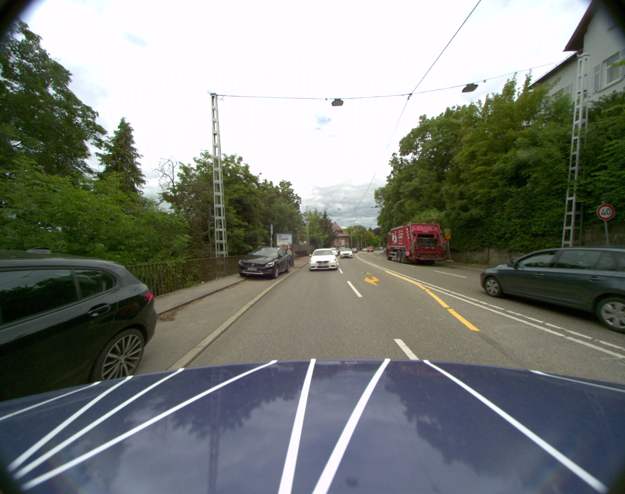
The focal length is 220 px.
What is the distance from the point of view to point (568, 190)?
31.4ft

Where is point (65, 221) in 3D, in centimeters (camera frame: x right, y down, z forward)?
(-727, -83, 644)

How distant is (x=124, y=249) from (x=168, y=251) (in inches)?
114

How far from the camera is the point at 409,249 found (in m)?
17.9

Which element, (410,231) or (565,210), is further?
(410,231)

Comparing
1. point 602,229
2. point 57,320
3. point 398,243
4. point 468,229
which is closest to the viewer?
point 57,320

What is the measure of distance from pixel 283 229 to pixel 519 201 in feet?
60.9

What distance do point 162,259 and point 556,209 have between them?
18.0 metres

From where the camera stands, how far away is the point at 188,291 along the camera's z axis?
7.49 m

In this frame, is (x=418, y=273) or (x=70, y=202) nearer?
(x=70, y=202)

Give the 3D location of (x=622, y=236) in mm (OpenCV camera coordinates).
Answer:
(11686, -487, 8297)

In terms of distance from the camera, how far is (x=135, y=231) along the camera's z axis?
8.82 meters

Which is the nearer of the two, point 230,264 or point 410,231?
point 230,264

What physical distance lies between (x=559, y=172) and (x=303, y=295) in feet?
41.6

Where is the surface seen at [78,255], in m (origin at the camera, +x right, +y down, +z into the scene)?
(-8.23, 0.23, 7.69)

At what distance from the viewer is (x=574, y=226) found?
979 centimetres

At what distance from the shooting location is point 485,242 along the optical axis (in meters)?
15.3

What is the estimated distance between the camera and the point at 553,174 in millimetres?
10084

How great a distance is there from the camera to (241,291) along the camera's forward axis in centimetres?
830

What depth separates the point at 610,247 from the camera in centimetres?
867

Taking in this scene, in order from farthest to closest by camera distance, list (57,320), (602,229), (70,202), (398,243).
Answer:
(398,243)
(602,229)
(70,202)
(57,320)

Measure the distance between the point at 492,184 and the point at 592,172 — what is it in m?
4.87

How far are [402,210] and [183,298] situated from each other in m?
30.0
